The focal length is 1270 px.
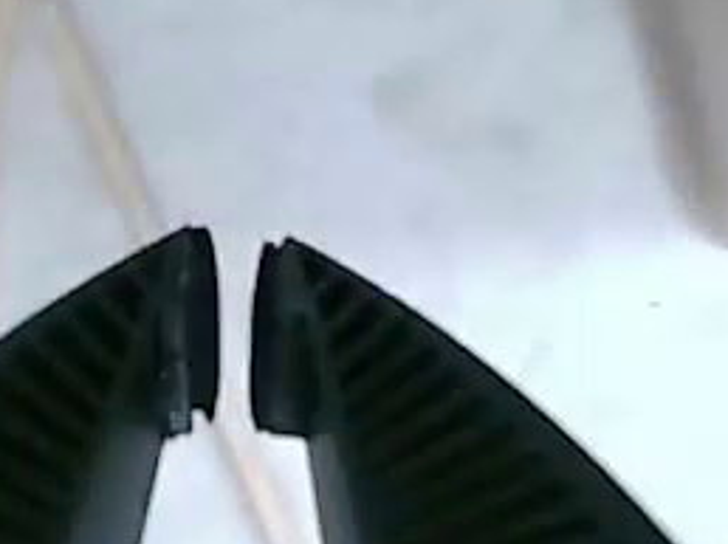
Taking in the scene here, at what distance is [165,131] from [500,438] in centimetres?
13.1

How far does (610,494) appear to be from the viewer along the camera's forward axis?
10.1 cm

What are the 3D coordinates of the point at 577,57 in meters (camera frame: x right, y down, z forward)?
(0.037, -0.038, 0.223)

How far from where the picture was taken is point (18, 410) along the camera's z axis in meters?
0.108

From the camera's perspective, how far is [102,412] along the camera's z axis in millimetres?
108

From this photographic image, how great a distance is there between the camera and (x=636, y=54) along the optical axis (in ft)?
0.729

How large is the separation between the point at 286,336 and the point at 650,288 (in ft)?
0.421

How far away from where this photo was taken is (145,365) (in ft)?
0.389

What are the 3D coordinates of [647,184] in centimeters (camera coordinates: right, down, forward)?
(5.1, -1.6, 23.3)

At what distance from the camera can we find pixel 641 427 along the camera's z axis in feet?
0.831

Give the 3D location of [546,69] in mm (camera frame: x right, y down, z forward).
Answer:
(32, -36, 223)

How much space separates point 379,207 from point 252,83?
0.108 ft

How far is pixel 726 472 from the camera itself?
25.8 cm

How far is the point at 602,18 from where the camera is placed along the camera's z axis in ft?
0.721

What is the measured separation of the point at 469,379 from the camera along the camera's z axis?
0.116 metres
